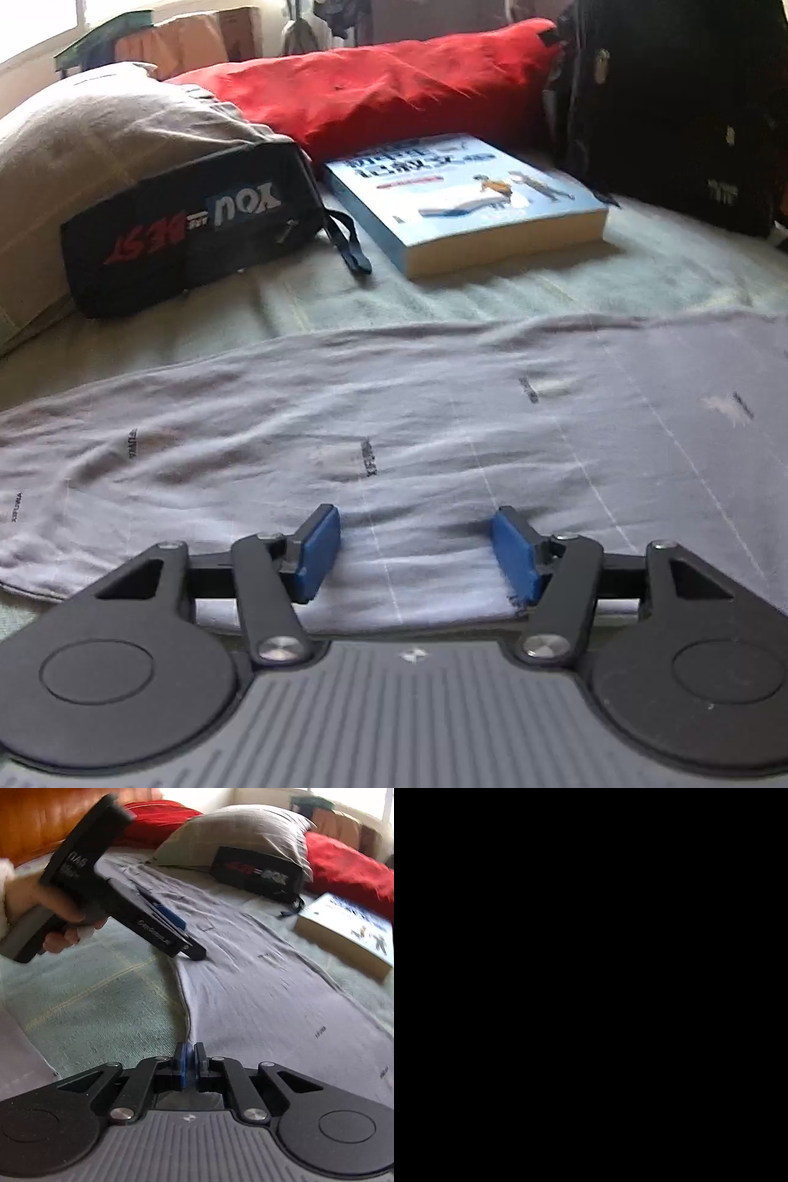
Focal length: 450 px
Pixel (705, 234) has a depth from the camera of thirty-eight centimetres.
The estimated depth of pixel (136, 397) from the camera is twenty-three centimetres.
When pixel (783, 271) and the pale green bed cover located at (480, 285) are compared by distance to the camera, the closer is the pale green bed cover located at (480, 285).
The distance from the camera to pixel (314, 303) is twenty-eight centimetres.
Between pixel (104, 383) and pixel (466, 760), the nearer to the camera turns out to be pixel (466, 760).
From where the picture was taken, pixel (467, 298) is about twenty-eight centimetres away.
